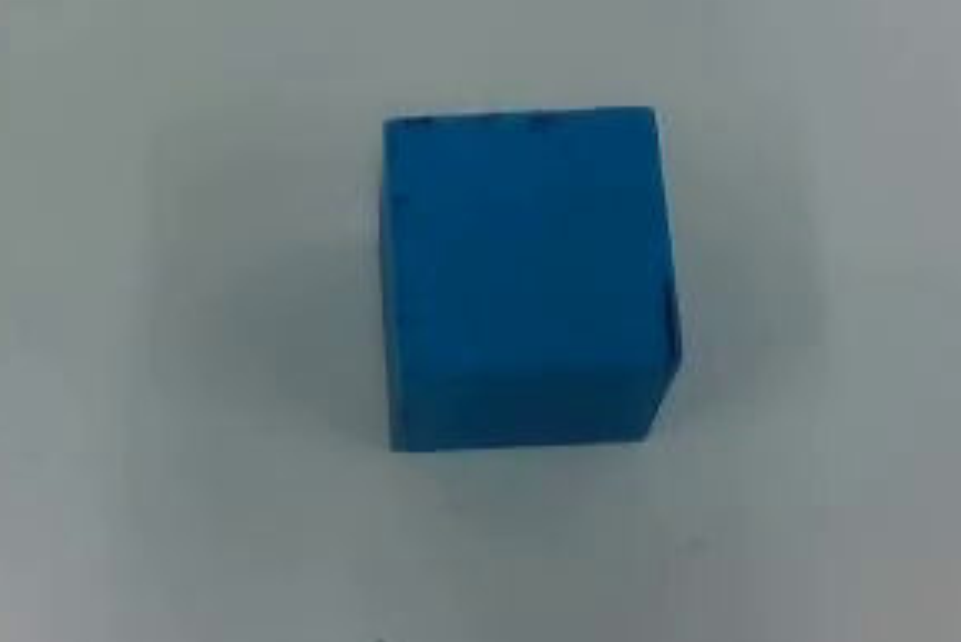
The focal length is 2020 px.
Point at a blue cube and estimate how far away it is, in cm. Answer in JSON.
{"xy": [530, 277], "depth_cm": 35.0}
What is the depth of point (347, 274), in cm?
40.7
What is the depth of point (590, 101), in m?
0.422
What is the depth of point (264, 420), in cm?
39.5
